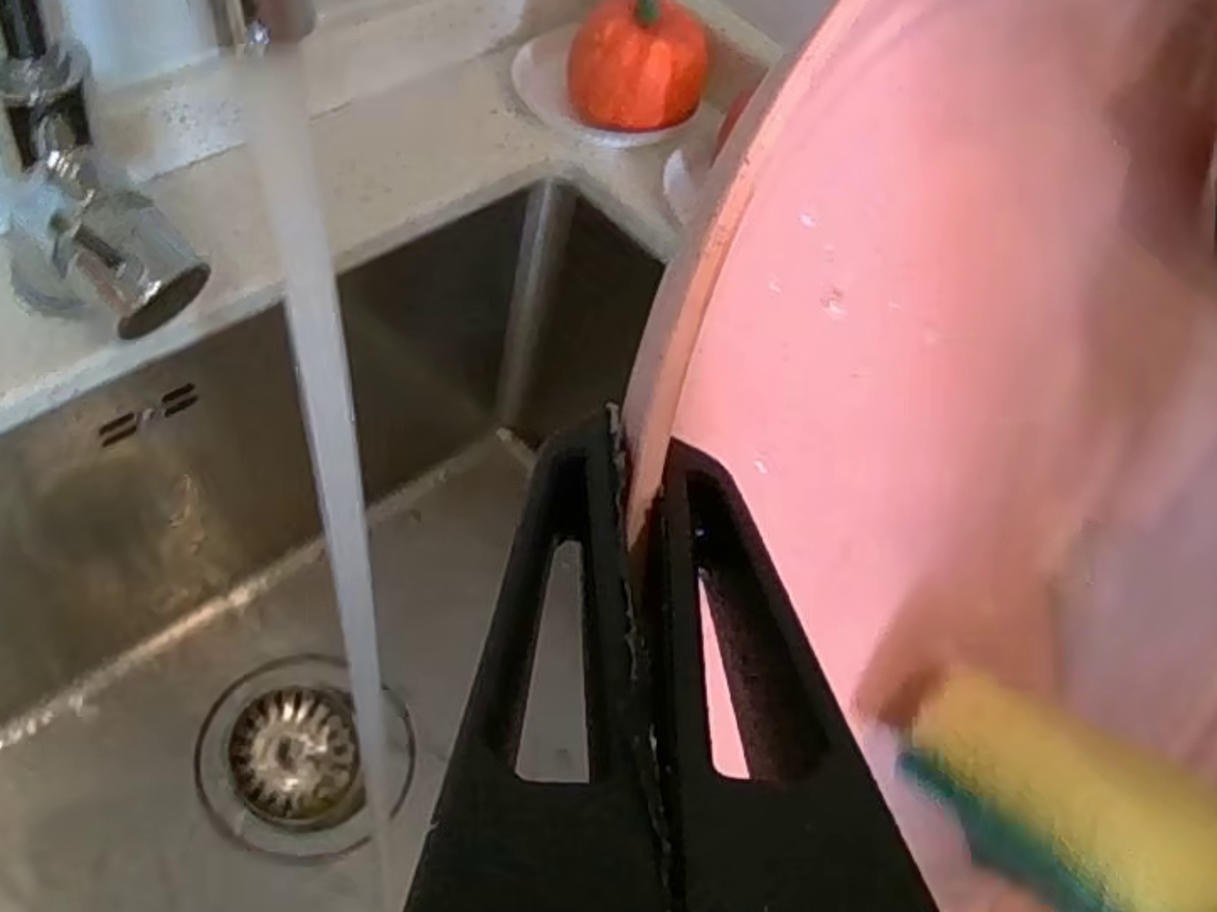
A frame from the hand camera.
How wide must the gripper open to fit around the small orange pumpkin near (633,61) in inches? Return JSON.
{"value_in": 3.3}
Could you estimate how far the small orange pumpkin near (633,61) is from the camera in inches? Return JSON.
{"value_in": 22.6}
depth from camera for the drain strainer near (297,747)
Use inches. Return JSON.
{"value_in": 25.1}
